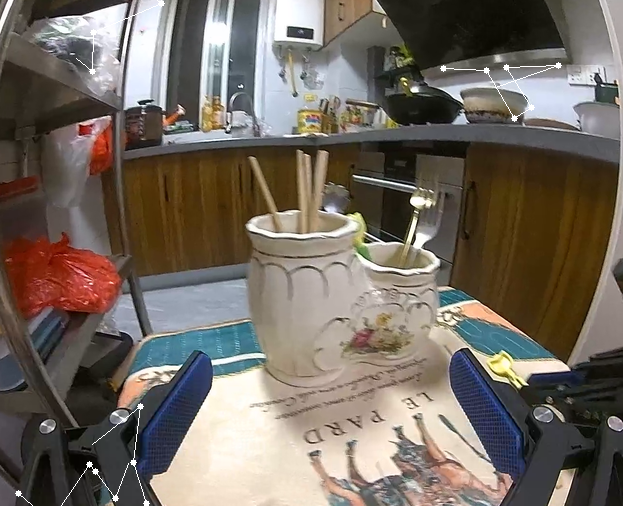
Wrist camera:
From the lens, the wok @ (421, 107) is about 103.9 cm away.
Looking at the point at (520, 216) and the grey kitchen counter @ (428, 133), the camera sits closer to the point at (520, 216).
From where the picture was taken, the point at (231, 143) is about 142.3 cm away.
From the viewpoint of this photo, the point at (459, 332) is 30.2 cm away.
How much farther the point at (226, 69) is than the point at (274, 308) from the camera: 165.0 cm.
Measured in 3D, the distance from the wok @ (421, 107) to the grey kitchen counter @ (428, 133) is 42.9 cm.
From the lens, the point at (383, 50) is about 167.1 cm away.
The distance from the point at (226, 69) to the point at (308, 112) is 78.3 cm.
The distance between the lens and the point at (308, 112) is 178.7 cm.
